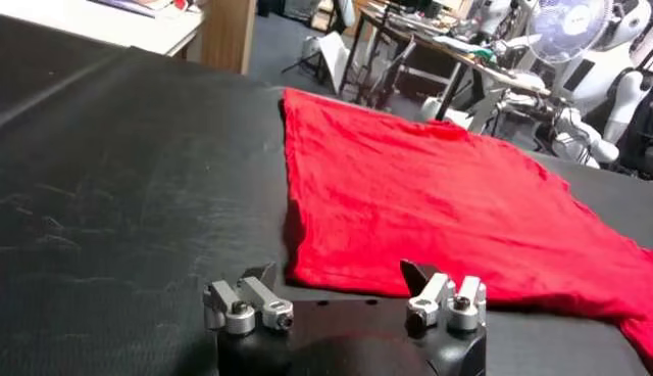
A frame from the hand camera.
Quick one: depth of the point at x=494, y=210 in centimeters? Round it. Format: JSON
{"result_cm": 44}
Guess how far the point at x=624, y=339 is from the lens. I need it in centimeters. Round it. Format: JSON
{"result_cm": 31}
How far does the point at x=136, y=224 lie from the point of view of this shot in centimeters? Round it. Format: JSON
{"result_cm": 25}
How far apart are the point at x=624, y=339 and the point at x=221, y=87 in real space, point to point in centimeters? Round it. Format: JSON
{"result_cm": 56}
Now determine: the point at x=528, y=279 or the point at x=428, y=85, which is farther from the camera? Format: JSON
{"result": "point at x=428, y=85"}
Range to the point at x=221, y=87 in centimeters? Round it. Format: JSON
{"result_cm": 51}
